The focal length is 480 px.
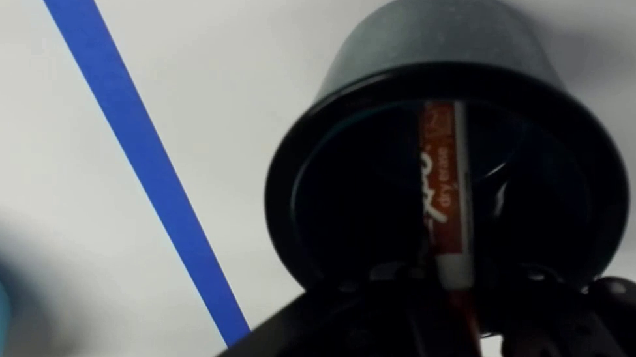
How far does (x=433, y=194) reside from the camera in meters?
0.148

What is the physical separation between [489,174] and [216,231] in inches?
6.26

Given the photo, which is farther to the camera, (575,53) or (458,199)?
(575,53)

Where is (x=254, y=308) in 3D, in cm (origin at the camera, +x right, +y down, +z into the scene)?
(-4.2, 8.6, 31.7)

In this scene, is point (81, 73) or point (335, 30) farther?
point (81, 73)

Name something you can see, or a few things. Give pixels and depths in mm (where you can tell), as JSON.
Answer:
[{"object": "mug", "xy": [450, 34]}, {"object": "red-brown marker", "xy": [447, 184], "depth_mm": 147}]

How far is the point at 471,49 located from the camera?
0.399ft

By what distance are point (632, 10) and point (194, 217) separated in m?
0.232

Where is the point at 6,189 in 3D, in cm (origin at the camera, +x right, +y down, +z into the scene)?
(-18.0, 0.7, 29.3)

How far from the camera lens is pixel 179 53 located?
0.222 meters

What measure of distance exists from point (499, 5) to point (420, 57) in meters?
0.080

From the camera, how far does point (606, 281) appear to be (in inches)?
4.50

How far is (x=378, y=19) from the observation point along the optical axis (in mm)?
176

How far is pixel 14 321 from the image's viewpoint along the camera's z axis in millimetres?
374

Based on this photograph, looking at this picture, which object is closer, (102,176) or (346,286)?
(346,286)

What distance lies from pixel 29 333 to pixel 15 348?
0.100ft

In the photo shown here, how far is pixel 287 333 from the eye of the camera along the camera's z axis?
3.98 inches

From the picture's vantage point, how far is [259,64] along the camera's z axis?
0.716ft
